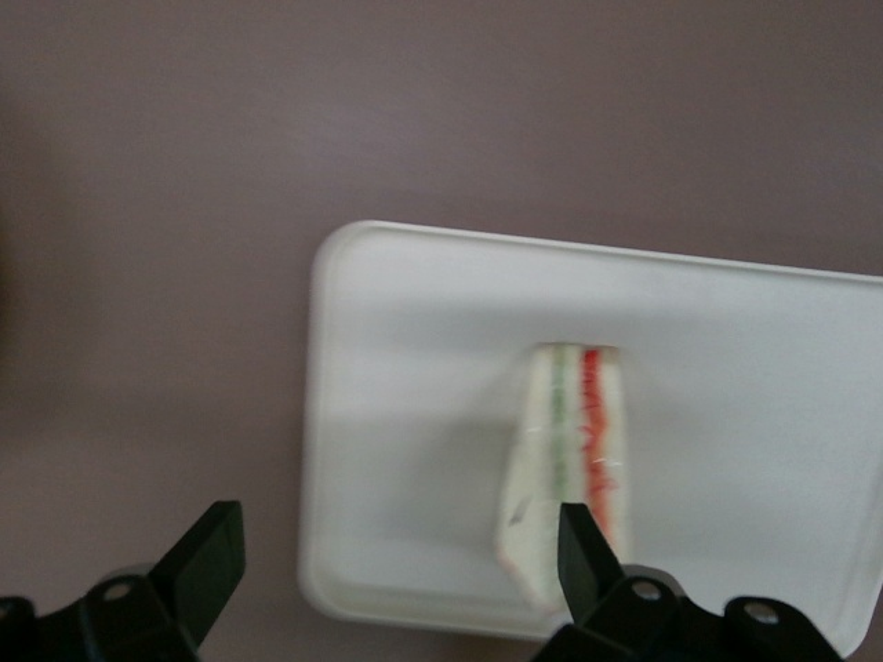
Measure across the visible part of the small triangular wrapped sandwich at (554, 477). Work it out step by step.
True size ≈ 7.6 cm
Edge pixels: (504, 478), (627, 476)
Size in the image = sqrt((627 - 504)^2 + (478 - 476)^2) = 123 px
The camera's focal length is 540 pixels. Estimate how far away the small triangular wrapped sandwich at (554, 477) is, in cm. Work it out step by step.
Depth = focal length * true size / size in the image = 540 * 7.6 / 123 = 33.4 cm
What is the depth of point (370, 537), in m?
0.359
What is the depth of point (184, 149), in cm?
31.1
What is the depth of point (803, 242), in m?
0.310
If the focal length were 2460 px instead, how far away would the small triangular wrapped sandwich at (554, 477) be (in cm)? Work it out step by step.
Depth = focal length * true size / size in the image = 2460 * 7.6 / 123 = 152.0 cm
